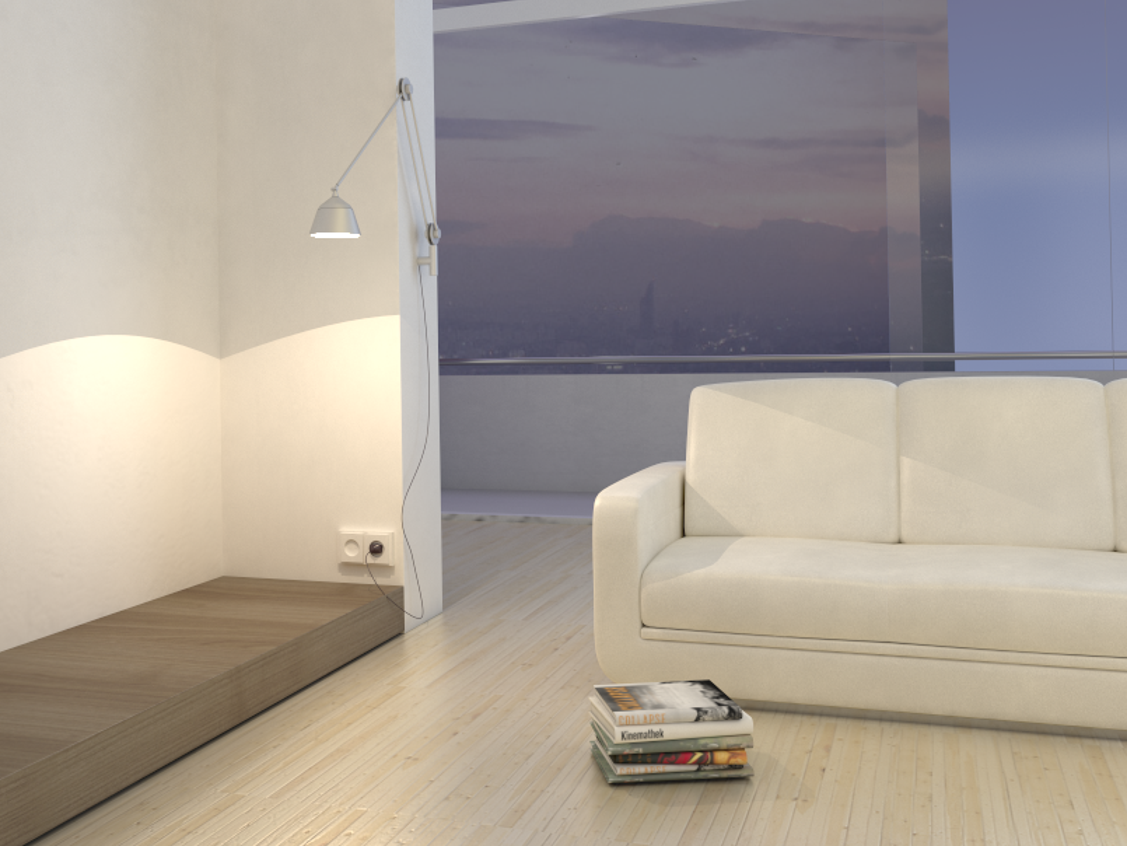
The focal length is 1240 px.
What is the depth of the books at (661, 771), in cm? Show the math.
Edge pixels: (591, 752), (751, 775)
True size ≈ 37.5 cm
Apparent size = √((751 - 591)² + (775 - 752)²) = 162 px
Depth = focal length × true size / apparent size = 1240 × 37.5 / 162 = 287.0 cm
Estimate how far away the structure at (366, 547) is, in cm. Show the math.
Edge pixels: (338, 545), (393, 548)
True size ≈ 19.0 cm
Apparent size = √((393 - 338)² + (548 - 545)²) = 55 px
Depth = focal length × true size / apparent size = 1240 × 19.0 / 55 = 428.4 cm
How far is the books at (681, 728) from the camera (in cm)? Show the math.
Edge pixels: (591, 713), (750, 733)
True size ≈ 37.2 cm
Apparent size = √((750 - 591)² + (733 - 713)²) = 160 px
Depth = focal length × true size / apparent size = 1240 × 37.2 / 160 = 288.3 cm
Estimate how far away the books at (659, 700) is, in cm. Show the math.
Edge pixels: (602, 705), (732, 700)
True size ≈ 30.1 cm
Apparent size = √((732 - 602)² + (705 - 700)²) = 130 px
Depth = focal length × true size / apparent size = 1240 × 30.1 / 130 = 287.1 cm
